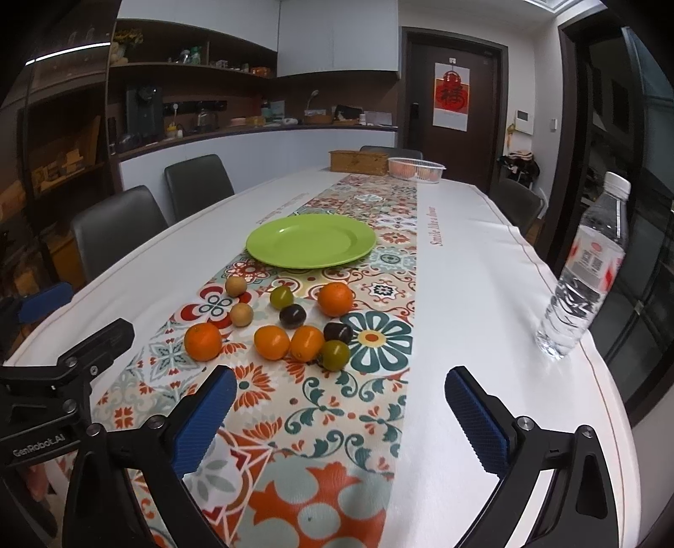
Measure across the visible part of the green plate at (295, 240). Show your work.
Physical span ≈ 21.6 cm
Edge pixels: (246, 241), (375, 241)
Span in the image = 375 − 246 = 129 px
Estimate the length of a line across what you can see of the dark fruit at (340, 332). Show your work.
Physical span ≈ 2.9 cm
Edge pixels: (323, 329), (353, 335)
Span in the image = √((353 − 323)² + (335 − 329)²) = 31 px
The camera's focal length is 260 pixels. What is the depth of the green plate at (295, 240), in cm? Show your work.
Distance from the camera = focal length × physical span / span in the image = 260 × 21.6 / 129 = 43.5 cm
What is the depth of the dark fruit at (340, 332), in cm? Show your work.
Distance from the camera = focal length × physical span / span in the image = 260 × 2.9 / 31 = 24.3 cm
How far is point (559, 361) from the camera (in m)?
0.226
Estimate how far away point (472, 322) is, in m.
0.287
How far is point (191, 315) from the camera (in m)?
0.287
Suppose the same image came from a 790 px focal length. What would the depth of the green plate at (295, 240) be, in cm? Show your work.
Distance from the camera = focal length × physical span / span in the image = 790 × 21.6 / 129 = 132.3 cm
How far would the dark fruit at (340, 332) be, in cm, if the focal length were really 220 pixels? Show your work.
Distance from the camera = focal length × physical span / span in the image = 220 × 2.9 / 31 = 20.6 cm
